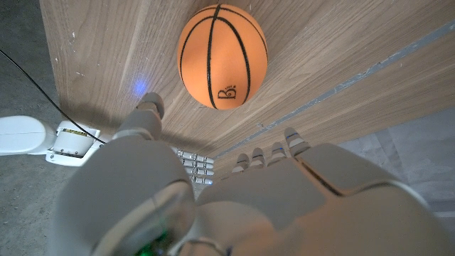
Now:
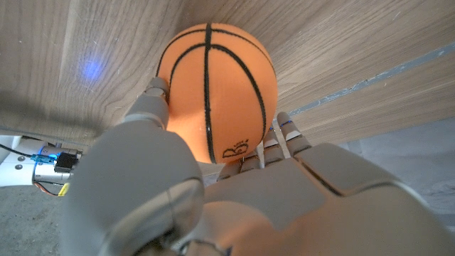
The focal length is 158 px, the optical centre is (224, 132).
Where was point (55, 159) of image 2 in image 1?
hidden
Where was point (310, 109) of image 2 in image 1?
[327, 98]
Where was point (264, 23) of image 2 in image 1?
[274, 25]
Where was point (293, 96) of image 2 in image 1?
[309, 86]
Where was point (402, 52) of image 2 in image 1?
[409, 32]
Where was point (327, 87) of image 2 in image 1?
[340, 74]
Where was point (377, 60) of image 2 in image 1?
[385, 42]
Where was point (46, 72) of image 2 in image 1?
[111, 86]
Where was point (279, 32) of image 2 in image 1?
[287, 30]
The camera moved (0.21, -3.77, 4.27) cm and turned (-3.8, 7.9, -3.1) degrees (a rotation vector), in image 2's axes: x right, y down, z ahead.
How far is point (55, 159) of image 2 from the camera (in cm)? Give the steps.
In image 1: hidden, so can't triangulate
Depth ~ 28.2 cm
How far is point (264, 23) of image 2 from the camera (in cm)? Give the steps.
In image 1: (274, 25)
Lens distortion: small, but non-square pixels can throw off triangulation
Depth ~ 18.5 cm
